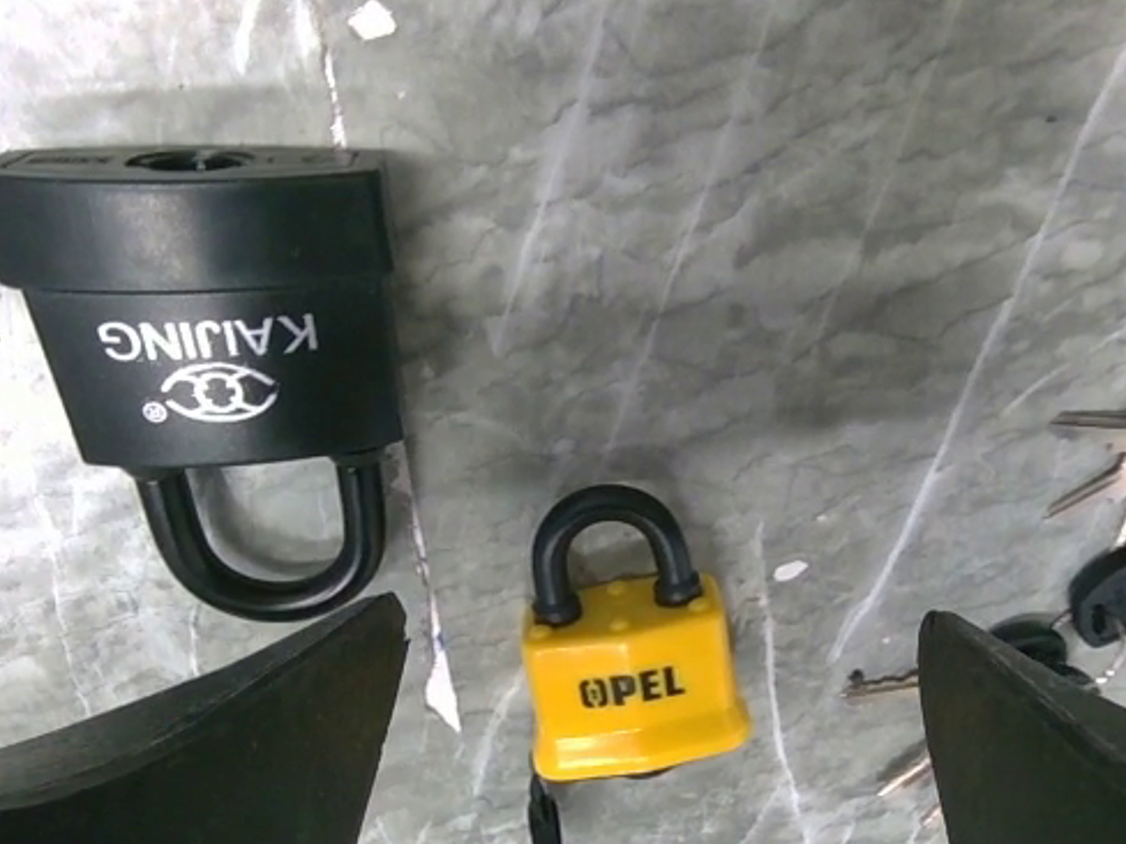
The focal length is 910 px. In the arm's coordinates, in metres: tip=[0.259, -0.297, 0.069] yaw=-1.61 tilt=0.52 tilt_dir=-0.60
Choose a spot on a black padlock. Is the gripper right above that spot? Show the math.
Black padlock: pixel (194, 305)
Where the gripper would land: (606, 513)
Gap right in the picture ≈ -0.065 m
Gap up in the picture ≈ 0.050 m
Picture right, in the arm's axes = (cos(yaw), sin(yaw)) = (cos(-1.61), sin(-1.61)) = (-0.039, -0.999)
Picture up, in the arm's axes = (-sin(yaw), cos(yaw)) = (0.999, -0.039)
Move = gap right × picture right + gap up × picture up = -0.065 × (-0.039, -0.999) + 0.050 × (0.999, -0.039) = (0.052, 0.063) m
New position = tip + move = (0.259, -0.297) + (0.052, 0.063) = (0.311, -0.234) m
Distance to move = √(0.052² + 0.063²) = 0.082 m
Lined up (within 0.02 m)? 0.082 ≥ 0.02, so no
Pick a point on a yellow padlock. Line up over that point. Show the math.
Yellow padlock: pixel (633, 662)
Where the gripper would land: (606, 513)
Gap right in the picture ≈ 0.002 m
Gap up in the picture ≈ -0.029 m
Picture right, in the arm's axes = (cos(yaw), sin(yaw)) = (cos(-1.61), sin(-1.61)) = (-0.039, -0.999)
Picture up, in the arm's axes = (-sin(yaw), cos(yaw)) = (0.999, -0.039)
Move = gap right × picture right + gap up × picture up = 0.002 × (-0.039, -0.999) + (-0.029) × (0.999, -0.039) = (-0.029, -0.001) m
New position = tip + move = (0.259, -0.297) + (-0.029, -0.001) = (0.230, -0.298) m
Distance to move = √((-0.029)² + (-0.001)²) = 0.029 m
Already lined up (within 0.02 m)? 0.029 ≥ 0.02, so no
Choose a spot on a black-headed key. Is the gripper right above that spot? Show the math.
Black-headed key: pixel (543, 831)
Where the gripper would land: (606, 513)
Gap right in the picture ≈ -0.019 m
Gap up in the picture ≈ -0.080 m
Picture right, in the arm's axes = (cos(yaw), sin(yaw)) = (cos(-1.61), sin(-1.61)) = (-0.039, -0.999)
Picture up, in the arm's axes = (-sin(yaw), cos(yaw)) = (0.999, -0.039)
Move = gap right × picture right + gap up × picture up = -0.019 × (-0.039, -0.999) + (-0.080) × (0.999, -0.039) = (-0.079, 0.022) m
New position = tip + move = (0.259, -0.297) + (-0.079, 0.022) = (0.180, -0.275) m
Distance to move = √((-0.079)² + 0.022²) = 0.082 m
Lined up (within 0.02 m)? 0.082 ≥ 0.02, so no
